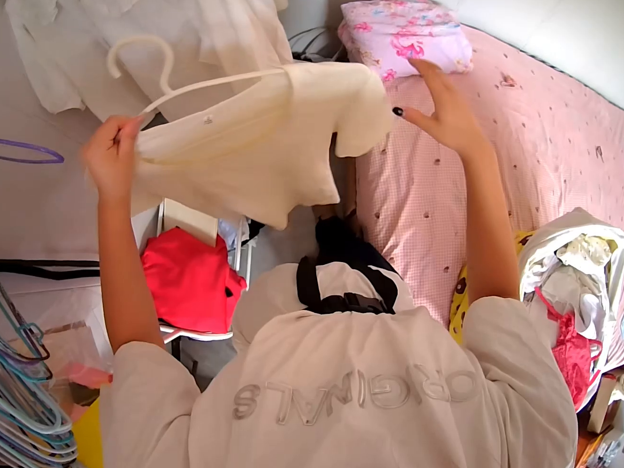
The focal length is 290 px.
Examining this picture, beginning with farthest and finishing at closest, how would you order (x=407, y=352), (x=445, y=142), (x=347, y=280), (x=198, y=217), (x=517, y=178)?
(x=198, y=217)
(x=517, y=178)
(x=347, y=280)
(x=445, y=142)
(x=407, y=352)

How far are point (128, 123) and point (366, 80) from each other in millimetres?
258

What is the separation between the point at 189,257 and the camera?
0.868 m

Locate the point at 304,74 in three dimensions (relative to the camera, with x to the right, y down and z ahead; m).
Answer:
(-0.005, -0.157, 0.257)

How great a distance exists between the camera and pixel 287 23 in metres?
1.066

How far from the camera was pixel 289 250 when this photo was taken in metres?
1.338

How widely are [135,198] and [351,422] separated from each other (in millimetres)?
492

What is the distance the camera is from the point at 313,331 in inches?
10.56

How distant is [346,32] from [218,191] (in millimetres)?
773

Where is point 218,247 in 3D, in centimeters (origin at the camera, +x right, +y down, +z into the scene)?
(-30.9, 4.6, 93.5)

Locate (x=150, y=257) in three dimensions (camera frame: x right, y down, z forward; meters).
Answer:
(-0.542, 0.079, 0.872)

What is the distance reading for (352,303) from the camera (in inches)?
14.81

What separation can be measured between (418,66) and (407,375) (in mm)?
338

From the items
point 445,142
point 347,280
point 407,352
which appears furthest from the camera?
point 347,280

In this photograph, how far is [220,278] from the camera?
0.874 m

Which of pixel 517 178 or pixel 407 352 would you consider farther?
pixel 517 178

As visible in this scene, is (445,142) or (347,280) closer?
(445,142)

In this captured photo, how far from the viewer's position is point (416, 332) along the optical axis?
0.237 metres

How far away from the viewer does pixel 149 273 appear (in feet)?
2.775

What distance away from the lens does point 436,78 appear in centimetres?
30.1

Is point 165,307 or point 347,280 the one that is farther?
point 165,307

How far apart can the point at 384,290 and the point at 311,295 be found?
0.110m

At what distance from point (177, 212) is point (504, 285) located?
104.8 cm
